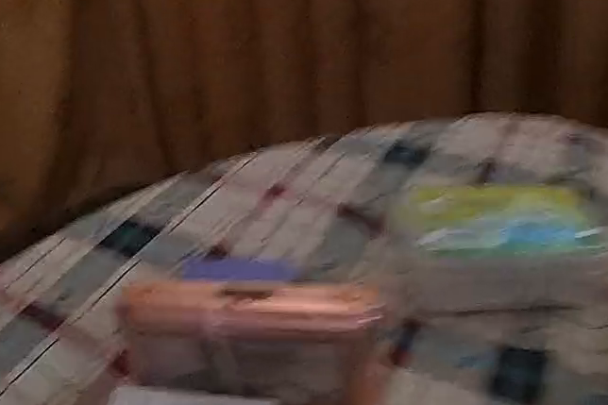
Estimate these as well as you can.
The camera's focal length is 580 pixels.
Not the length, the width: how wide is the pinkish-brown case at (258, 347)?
3.3 cm
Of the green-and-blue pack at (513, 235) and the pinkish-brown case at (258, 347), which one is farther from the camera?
the green-and-blue pack
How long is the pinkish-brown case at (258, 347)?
7.4 cm
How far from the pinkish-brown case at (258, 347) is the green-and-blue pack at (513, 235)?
10.4 cm
